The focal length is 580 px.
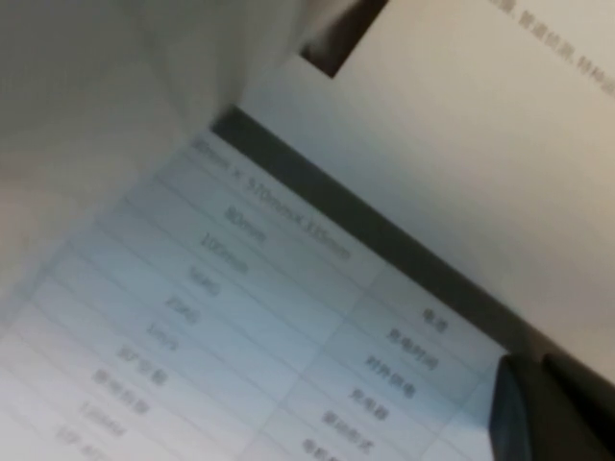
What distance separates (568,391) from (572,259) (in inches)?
1.33

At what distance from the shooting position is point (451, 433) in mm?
123

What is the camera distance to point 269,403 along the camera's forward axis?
126mm

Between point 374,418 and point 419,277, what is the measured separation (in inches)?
1.25

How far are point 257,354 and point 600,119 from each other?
0.286 ft

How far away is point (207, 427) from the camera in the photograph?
12.7cm

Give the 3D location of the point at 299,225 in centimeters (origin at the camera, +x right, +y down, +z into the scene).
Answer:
(-0.1, -0.4, 12.6)

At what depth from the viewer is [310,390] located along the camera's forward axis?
126mm

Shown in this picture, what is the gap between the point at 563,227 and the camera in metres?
0.122

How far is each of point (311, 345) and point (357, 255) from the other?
0.071 ft

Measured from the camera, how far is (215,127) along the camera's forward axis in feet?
0.417

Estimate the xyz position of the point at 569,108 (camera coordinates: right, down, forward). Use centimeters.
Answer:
(5.5, -2.8, 12.2)

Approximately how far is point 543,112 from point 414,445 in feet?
0.245

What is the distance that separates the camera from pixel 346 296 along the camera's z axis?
125 millimetres

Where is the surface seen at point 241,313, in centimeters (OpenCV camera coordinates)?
(-1.4, 1.5, 12.7)

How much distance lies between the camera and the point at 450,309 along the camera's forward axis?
0.124m

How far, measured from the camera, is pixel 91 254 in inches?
5.09

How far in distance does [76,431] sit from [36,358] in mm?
18
